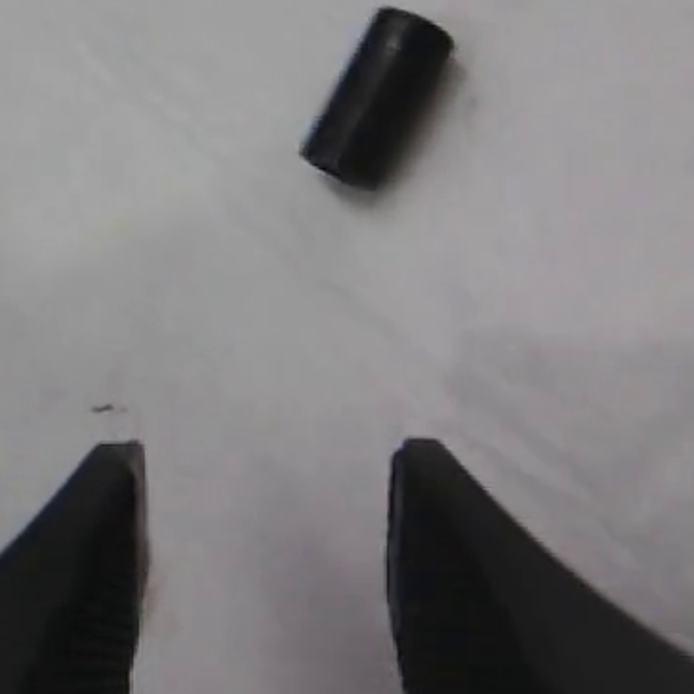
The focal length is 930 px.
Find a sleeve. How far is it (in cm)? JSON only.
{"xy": [378, 98], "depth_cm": 18.0}
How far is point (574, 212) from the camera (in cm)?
18.2
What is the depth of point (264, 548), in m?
0.191
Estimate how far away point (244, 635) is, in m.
0.190
